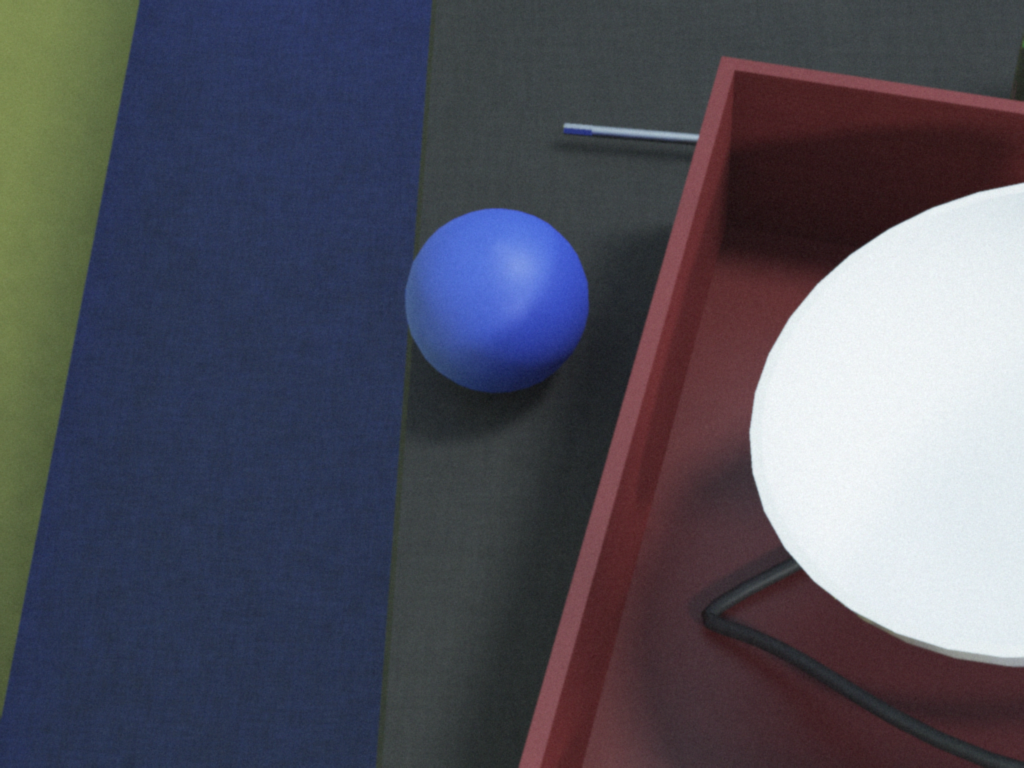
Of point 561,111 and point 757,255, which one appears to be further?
point 561,111

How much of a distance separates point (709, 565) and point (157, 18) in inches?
51.33

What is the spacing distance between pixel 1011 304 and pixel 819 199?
0.332 feet

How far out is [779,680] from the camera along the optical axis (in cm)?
59.7

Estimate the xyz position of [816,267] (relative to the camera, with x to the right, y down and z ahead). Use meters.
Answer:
(0.099, -0.038, 0.687)

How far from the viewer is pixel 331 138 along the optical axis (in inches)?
67.82

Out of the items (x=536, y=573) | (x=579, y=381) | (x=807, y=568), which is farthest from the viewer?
(x=579, y=381)

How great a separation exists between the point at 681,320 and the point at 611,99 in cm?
14.3

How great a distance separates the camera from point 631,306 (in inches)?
26.95

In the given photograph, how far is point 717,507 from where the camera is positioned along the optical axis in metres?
0.633

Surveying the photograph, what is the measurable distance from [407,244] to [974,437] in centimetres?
109.7

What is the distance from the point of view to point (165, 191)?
169.6cm

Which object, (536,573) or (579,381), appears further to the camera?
(579,381)

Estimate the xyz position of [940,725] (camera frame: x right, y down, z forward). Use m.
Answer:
(0.119, 0.095, 0.586)

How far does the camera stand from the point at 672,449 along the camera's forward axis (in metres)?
0.646

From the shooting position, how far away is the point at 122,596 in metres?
1.469

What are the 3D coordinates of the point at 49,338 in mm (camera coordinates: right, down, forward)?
(-338, -33, 1539)

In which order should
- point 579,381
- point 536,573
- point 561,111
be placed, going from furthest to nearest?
point 561,111 > point 579,381 > point 536,573

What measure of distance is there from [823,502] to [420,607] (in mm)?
128

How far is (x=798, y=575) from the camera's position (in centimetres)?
61.7

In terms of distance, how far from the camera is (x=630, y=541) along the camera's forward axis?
1.966 ft

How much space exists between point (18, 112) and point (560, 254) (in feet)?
2.996

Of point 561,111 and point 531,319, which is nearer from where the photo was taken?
point 531,319
